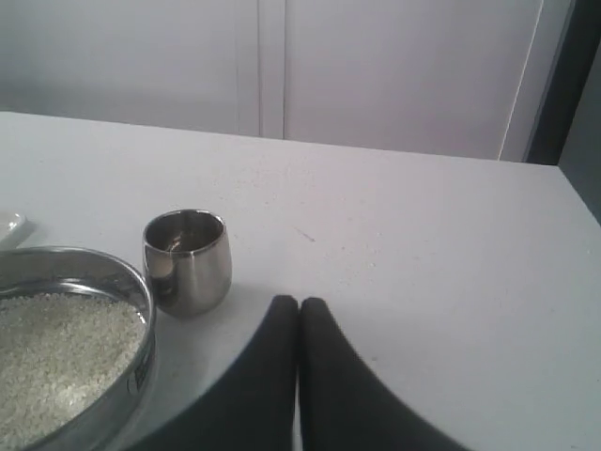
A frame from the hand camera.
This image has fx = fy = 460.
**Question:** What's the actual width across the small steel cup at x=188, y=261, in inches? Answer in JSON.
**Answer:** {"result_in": 3.1}

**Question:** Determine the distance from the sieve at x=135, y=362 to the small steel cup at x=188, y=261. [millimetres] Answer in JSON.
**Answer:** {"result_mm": 94}

